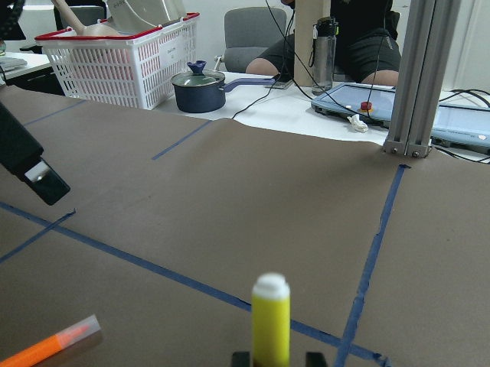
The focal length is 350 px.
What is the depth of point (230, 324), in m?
0.34
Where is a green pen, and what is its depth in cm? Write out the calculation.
Pixel: (271, 329)
Edge pixels: (252, 319), (289, 319)
Span in the image = 289 - 252 = 37 px
Physical span: about 1.5 cm
Distance from the camera = focal length * physical span / span in the image = 350 * 1.5 / 37 = 14.2 cm
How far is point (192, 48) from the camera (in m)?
1.33
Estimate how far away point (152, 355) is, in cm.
32.0
